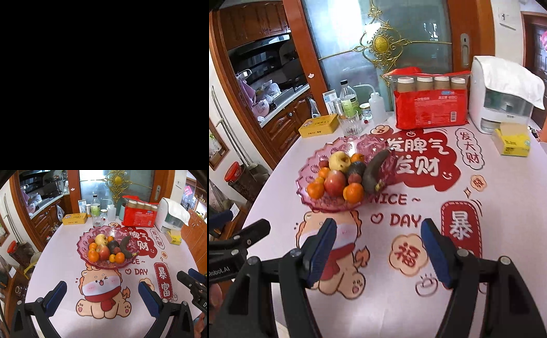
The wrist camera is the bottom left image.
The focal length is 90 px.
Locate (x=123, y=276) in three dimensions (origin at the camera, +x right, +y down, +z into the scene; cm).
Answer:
(8.4, 9.5, 34.8)

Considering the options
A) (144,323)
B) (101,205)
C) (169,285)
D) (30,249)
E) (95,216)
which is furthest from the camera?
(30,249)

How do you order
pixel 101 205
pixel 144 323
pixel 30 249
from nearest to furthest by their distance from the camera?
pixel 144 323
pixel 101 205
pixel 30 249

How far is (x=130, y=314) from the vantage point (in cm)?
24.8

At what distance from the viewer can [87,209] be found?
601mm

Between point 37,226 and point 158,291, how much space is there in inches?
62.53

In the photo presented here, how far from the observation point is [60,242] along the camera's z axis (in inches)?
18.71

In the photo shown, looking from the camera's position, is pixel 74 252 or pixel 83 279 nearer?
pixel 83 279

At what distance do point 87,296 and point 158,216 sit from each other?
75.0 cm

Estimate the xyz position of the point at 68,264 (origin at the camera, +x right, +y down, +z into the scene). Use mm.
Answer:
(-167, 47, 379)

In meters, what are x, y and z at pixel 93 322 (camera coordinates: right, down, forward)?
(-0.035, 0.241, 0.228)

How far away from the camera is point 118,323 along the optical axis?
0.745ft

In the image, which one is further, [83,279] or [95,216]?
[95,216]

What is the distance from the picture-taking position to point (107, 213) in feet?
1.995

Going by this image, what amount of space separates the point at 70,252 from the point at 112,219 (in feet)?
1.343

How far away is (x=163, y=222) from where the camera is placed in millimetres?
503

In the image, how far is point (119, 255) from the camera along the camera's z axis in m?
0.328

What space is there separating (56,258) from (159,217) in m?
0.784

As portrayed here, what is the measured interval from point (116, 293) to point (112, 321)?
11.2cm

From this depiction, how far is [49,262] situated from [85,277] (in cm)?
21.5

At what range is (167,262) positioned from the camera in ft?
1.305

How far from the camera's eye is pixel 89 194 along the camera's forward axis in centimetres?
58.6

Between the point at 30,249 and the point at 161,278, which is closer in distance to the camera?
the point at 161,278
